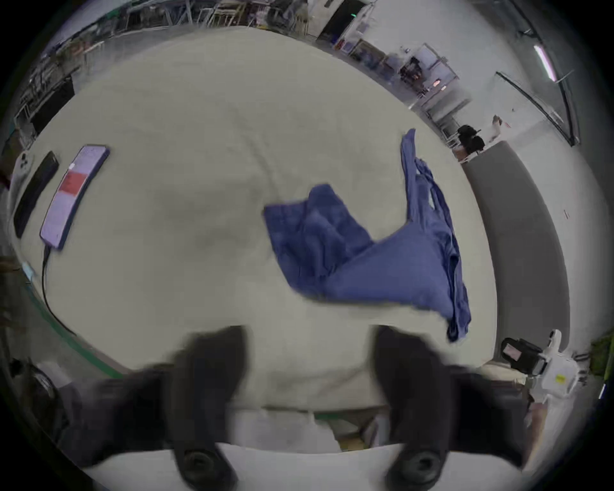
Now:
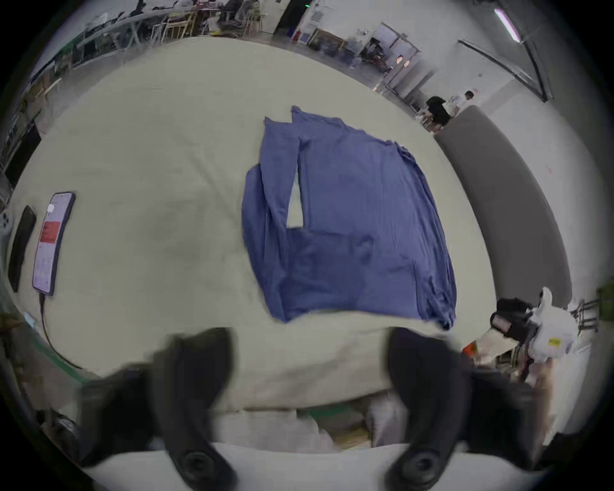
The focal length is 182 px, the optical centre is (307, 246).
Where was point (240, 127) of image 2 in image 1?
[290, 120]
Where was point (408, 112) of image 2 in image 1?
[440, 136]
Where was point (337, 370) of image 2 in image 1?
[354, 377]
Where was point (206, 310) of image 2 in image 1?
[236, 298]
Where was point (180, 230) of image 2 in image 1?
[220, 209]
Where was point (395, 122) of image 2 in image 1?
[427, 144]
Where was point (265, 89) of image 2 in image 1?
[313, 89]
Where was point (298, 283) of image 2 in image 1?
[334, 284]
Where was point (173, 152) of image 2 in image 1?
[220, 129]
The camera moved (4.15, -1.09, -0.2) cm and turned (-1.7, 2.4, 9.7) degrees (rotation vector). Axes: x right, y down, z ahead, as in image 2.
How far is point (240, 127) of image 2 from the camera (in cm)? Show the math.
In image 1: (290, 120)
Lens distortion: too large to triangulate
Depth by eye ≈ 27.8 cm
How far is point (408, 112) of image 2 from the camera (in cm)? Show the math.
In image 1: (440, 136)
Lens distortion: too large to triangulate
Depth by eye ≈ 364.7 cm
